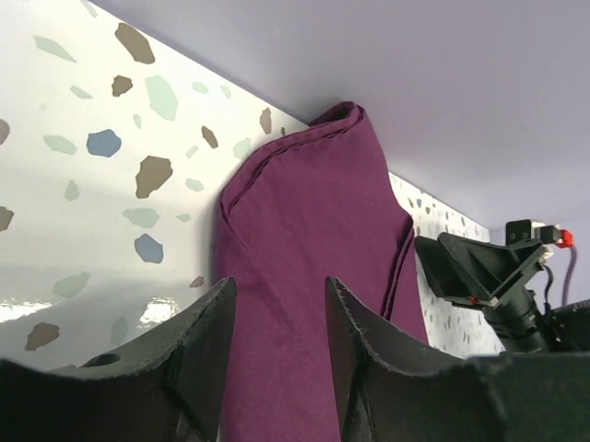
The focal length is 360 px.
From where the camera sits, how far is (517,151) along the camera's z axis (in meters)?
0.371

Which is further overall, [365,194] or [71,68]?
[365,194]

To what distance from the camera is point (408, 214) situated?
40.5 centimetres

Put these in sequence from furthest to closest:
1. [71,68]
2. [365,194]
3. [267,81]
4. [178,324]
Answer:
[365,194] → [267,81] → [71,68] → [178,324]

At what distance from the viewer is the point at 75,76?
0.148 m

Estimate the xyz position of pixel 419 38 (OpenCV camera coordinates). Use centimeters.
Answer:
(6.9, -10.7, 20.5)

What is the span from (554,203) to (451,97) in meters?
0.449

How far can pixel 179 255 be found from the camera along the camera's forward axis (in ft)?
0.573

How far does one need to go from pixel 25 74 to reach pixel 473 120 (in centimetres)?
30.3

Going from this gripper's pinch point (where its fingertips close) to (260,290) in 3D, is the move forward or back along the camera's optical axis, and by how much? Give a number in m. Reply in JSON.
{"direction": "forward", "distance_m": 0.055}

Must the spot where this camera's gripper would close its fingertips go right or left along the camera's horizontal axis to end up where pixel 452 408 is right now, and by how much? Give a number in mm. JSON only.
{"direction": "right", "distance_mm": 25}

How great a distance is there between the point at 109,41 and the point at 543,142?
376 millimetres

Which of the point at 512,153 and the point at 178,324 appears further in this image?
the point at 512,153

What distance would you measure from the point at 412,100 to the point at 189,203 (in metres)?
0.185

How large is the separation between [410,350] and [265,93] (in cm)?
21.1

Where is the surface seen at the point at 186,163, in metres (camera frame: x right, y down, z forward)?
(-0.059, -0.032, 0.186)

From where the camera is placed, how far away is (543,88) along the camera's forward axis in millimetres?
258

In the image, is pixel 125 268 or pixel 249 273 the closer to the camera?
pixel 125 268

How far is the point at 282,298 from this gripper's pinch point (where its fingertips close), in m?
0.074

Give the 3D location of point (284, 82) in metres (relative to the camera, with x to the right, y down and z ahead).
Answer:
(-0.011, -0.096, 0.242)

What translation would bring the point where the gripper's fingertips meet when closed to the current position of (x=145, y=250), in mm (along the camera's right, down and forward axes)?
(-62, -13, 13)

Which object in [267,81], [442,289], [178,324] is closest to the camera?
[178,324]

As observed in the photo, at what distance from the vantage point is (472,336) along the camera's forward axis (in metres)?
0.568

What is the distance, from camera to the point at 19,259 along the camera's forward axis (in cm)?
12.5

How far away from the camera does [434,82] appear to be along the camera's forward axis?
0.248 m

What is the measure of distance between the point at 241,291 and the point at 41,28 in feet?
0.472

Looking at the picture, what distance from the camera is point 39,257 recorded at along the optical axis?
0.423 feet
